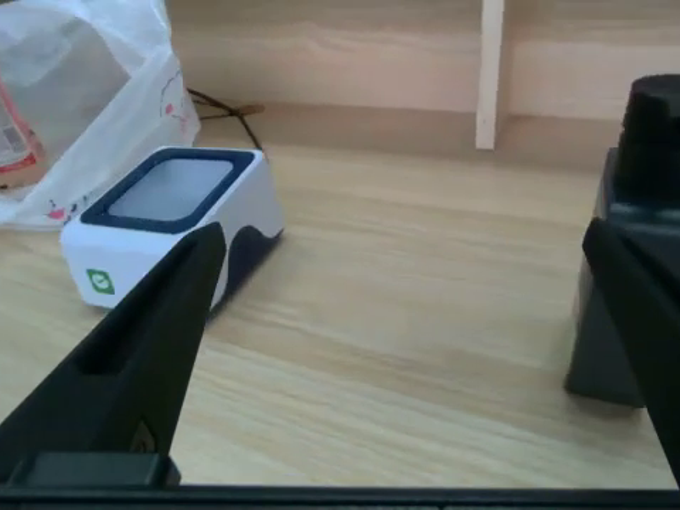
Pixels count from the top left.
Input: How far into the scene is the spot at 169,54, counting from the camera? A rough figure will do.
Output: Close to 431 mm.
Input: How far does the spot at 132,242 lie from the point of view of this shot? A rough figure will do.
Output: Somewhere near 276 mm.
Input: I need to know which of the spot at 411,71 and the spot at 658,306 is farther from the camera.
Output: The spot at 411,71 is farther.
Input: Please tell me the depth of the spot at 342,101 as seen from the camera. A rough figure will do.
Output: Roughly 628 mm.
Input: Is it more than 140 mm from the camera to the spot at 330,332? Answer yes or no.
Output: Yes.
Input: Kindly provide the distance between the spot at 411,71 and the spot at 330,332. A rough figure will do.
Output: My estimate is 399 mm.
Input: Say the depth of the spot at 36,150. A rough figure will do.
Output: Around 524 mm.
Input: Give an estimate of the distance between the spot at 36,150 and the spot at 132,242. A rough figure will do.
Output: I'd say 340 mm.
